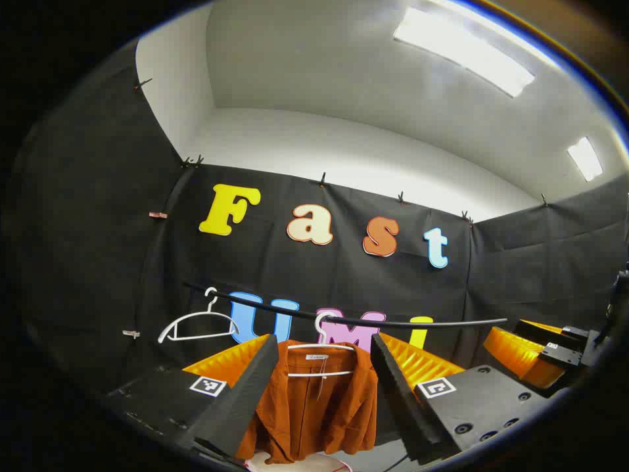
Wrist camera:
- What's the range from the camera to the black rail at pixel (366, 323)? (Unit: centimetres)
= 40.8
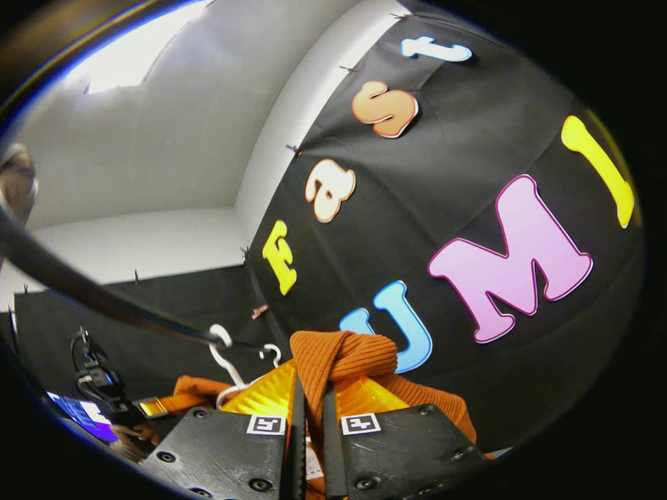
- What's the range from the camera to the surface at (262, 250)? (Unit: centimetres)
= 112.1
